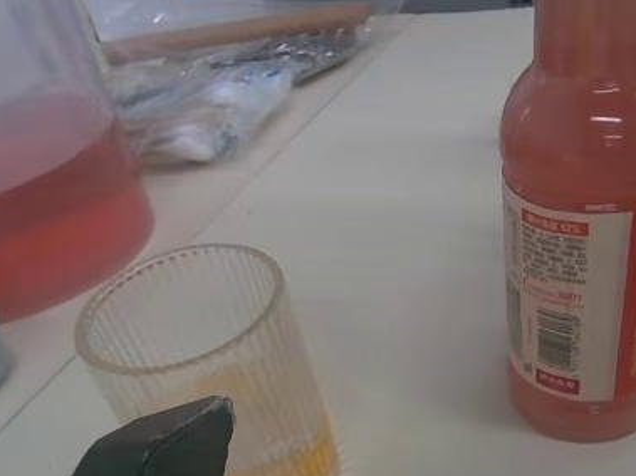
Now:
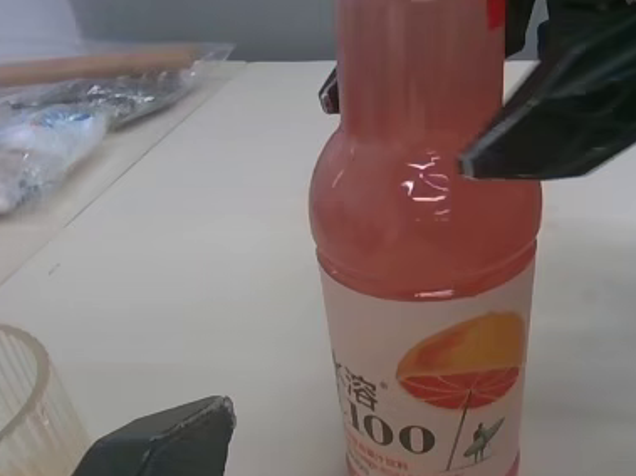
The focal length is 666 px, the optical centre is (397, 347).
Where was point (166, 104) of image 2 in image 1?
[343, 59]
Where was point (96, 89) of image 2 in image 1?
[284, 47]
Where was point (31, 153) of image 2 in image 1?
[233, 107]
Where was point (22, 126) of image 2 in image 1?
[225, 83]
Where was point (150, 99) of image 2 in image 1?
[329, 54]
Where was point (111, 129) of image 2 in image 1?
[295, 84]
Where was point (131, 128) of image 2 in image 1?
[312, 82]
